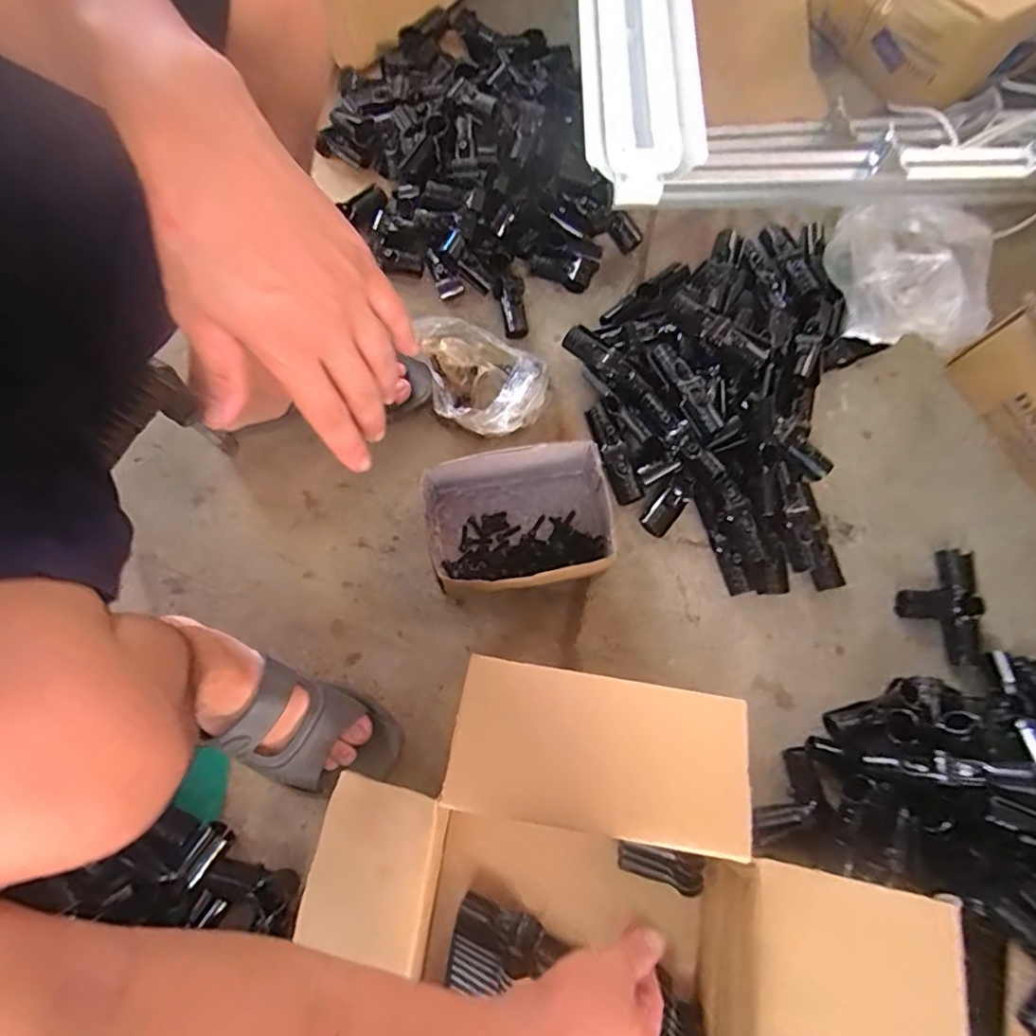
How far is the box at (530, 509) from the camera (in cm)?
66.0
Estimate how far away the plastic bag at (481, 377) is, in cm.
72.9
